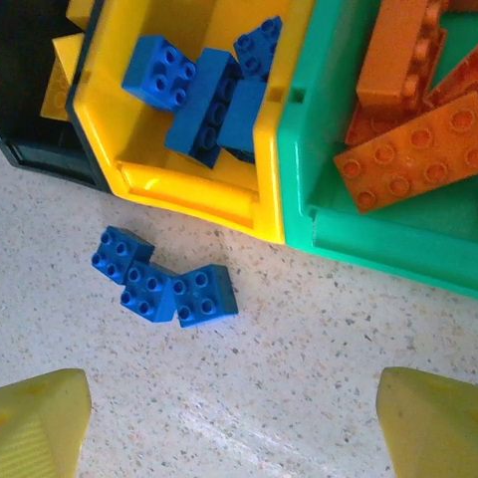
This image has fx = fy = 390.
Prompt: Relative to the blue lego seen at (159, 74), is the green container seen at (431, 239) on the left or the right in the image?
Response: Right.

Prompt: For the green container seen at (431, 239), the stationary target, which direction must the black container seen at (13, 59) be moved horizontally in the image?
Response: Right.

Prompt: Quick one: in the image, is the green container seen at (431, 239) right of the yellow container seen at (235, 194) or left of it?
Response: Right.

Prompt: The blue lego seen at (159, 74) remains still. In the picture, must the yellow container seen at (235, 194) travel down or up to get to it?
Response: Up.

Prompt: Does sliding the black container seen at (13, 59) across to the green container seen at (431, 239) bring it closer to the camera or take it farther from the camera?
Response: Closer.

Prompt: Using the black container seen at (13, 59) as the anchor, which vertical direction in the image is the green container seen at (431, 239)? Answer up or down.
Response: Down.

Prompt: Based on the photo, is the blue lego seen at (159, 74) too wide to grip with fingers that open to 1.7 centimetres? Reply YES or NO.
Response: YES.

